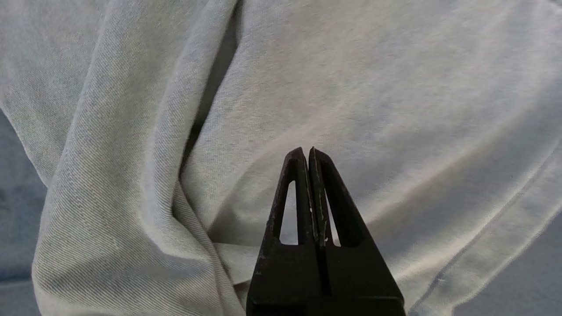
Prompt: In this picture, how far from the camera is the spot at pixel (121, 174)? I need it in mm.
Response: 163 millimetres.

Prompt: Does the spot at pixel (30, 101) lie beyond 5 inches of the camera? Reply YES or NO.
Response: YES.

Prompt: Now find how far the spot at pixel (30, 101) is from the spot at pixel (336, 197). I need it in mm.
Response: 246 millimetres.

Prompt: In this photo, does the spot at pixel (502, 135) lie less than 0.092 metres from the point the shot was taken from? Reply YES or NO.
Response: NO.

